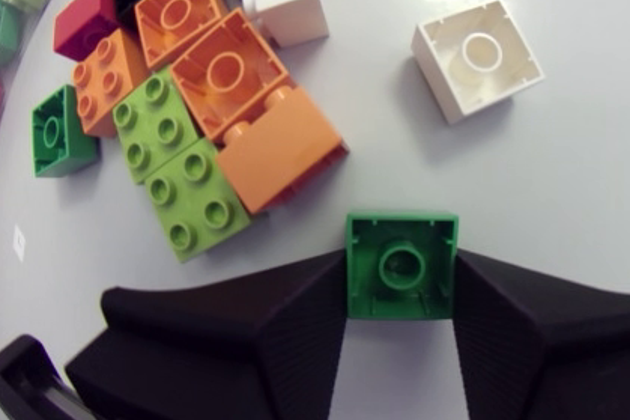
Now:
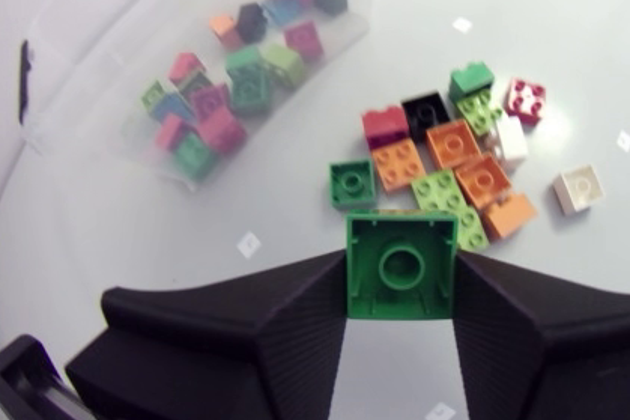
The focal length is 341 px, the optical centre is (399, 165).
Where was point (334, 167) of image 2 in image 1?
[38, 113]
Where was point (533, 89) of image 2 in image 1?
out of view
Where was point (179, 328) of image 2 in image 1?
on the gripper
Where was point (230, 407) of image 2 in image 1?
on the gripper
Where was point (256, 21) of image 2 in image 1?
out of view
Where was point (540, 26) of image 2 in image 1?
out of view
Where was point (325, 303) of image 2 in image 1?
on the gripper
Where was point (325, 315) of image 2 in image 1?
on the gripper
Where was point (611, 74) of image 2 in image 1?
out of view
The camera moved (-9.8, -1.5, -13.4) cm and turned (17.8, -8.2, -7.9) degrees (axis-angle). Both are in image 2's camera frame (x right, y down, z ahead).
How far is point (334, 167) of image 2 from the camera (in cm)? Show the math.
In image 1: (38, 113)
Lens distortion: too large to triangulate
Depth ≈ 24.7 cm
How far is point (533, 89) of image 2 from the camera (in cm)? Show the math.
In image 1: out of view, so can't triangulate
Depth ≈ 26.4 cm
